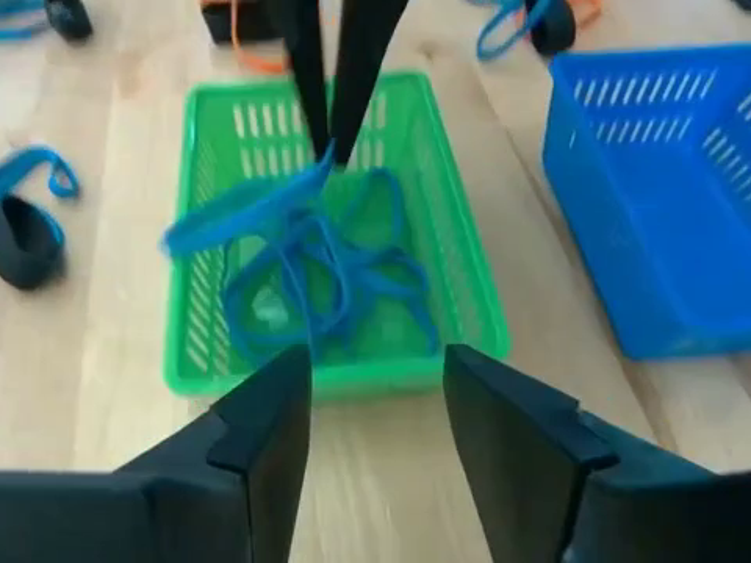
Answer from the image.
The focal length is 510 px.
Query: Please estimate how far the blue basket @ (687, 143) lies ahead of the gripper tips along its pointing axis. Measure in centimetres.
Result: about 20.0 cm
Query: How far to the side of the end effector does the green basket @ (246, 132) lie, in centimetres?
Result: left by 5.5 cm
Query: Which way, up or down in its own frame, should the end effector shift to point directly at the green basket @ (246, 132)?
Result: up
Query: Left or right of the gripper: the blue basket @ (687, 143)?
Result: right
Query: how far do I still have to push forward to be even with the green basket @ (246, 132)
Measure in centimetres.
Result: about 16.6 cm
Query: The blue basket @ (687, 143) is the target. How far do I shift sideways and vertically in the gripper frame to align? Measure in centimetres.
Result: right by 18.9 cm / up by 3.5 cm
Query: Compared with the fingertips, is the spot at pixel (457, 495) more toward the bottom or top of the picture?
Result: bottom
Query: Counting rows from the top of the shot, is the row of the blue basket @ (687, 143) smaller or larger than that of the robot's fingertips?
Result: smaller
